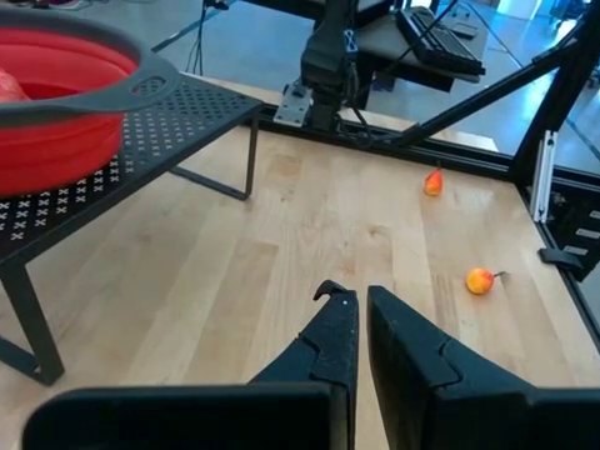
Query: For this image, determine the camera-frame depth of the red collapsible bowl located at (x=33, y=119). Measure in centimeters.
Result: The depth is 22.3 cm.
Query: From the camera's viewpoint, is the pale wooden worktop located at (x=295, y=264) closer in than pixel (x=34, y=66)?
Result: No.
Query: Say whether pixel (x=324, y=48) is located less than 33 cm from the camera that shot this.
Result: No.
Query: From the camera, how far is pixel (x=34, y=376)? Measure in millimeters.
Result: Approximately 324 mm.
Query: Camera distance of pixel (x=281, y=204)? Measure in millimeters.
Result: 550 mm, roughly.
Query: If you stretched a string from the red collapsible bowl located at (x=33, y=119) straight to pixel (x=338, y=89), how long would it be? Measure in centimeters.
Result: About 51.8 cm, straight-line.
